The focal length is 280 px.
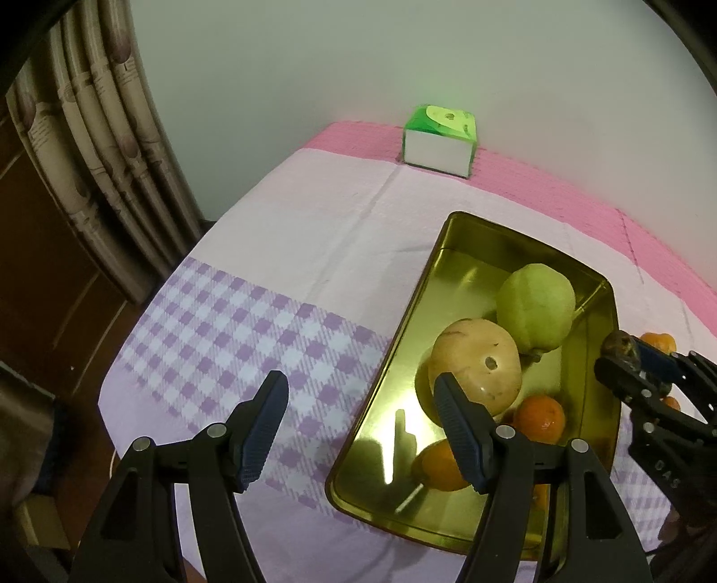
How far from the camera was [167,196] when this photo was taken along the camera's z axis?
758mm

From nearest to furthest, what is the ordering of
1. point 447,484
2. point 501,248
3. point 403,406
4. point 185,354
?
point 447,484, point 403,406, point 185,354, point 501,248

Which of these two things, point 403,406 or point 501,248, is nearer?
point 403,406

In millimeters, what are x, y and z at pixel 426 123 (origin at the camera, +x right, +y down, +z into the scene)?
(89, -238, 300)

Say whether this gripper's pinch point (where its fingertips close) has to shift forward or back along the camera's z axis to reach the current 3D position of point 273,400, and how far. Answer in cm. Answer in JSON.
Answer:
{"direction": "back", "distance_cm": 3.9}

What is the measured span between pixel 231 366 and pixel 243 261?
108mm

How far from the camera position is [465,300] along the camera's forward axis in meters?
0.223

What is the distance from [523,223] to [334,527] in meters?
0.358

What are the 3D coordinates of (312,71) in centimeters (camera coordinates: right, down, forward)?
(-8.7, -43.5, 37.3)

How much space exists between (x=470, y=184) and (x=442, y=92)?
0.184 m

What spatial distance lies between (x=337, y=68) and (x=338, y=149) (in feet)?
0.610

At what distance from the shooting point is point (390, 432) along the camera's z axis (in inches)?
6.64

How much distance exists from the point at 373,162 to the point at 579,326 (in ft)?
1.073

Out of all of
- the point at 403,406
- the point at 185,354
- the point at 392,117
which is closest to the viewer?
the point at 403,406

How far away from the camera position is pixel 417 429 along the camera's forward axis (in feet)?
0.555

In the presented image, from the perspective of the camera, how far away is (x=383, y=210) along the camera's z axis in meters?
0.288

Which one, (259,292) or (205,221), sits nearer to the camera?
(259,292)

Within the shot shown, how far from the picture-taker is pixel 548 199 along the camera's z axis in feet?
1.034

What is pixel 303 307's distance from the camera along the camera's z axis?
0.728 feet

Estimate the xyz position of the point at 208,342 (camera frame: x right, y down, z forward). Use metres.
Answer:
(-0.128, 0.033, 0.207)

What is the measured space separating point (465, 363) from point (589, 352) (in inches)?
6.33

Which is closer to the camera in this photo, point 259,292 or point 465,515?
point 465,515

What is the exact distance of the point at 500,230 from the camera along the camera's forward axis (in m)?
0.209

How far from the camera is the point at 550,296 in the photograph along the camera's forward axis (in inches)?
6.13

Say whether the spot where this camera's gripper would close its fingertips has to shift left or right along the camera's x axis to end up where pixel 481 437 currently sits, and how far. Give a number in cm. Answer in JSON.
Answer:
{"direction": "right", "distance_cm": 3.7}

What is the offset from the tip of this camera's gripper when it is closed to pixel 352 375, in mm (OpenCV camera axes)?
(-5, 16, 61)

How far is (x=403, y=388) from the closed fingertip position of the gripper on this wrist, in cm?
6.8
